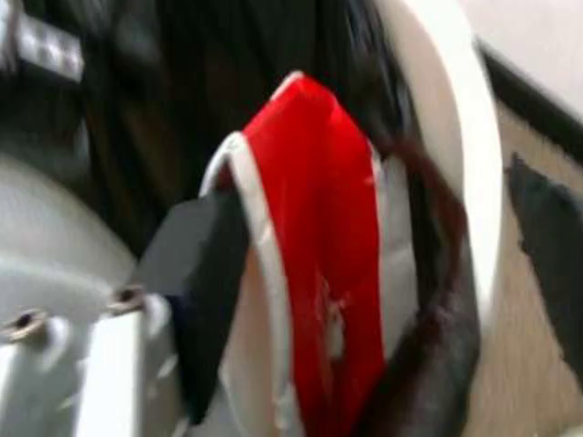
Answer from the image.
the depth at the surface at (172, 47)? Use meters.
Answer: That's 0.250 meters.
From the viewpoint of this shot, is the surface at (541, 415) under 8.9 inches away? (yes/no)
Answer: No
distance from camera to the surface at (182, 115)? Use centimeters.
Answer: Maybe 26.6 centimeters.
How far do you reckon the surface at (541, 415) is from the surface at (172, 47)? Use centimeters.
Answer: Best guess: 45.2 centimeters.
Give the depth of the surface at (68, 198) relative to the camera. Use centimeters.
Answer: 24.7 centimeters from the camera.
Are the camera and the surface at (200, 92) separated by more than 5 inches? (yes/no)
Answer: Yes
